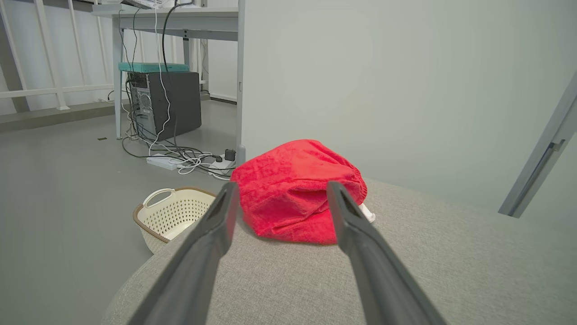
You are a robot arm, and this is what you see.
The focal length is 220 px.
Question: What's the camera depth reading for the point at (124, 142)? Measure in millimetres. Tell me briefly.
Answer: Looks like 1490 millimetres.

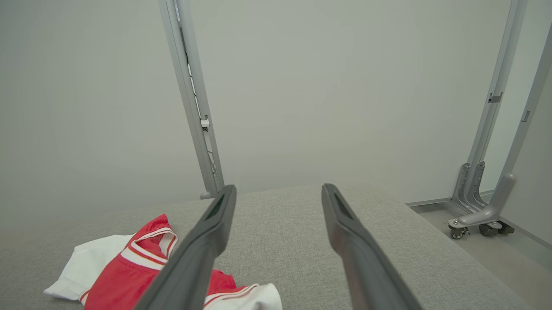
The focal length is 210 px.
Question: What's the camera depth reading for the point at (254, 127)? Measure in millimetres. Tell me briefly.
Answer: Looks like 688 millimetres.

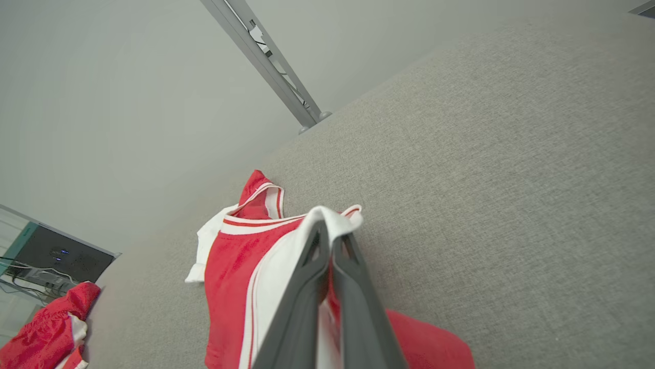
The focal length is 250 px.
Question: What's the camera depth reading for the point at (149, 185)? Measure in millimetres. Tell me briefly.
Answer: Looks like 783 millimetres.

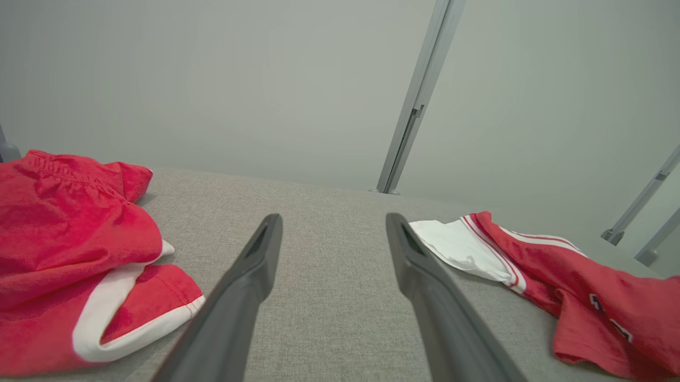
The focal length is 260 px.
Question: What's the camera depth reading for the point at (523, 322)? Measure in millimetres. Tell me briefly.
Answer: Looks like 253 millimetres.

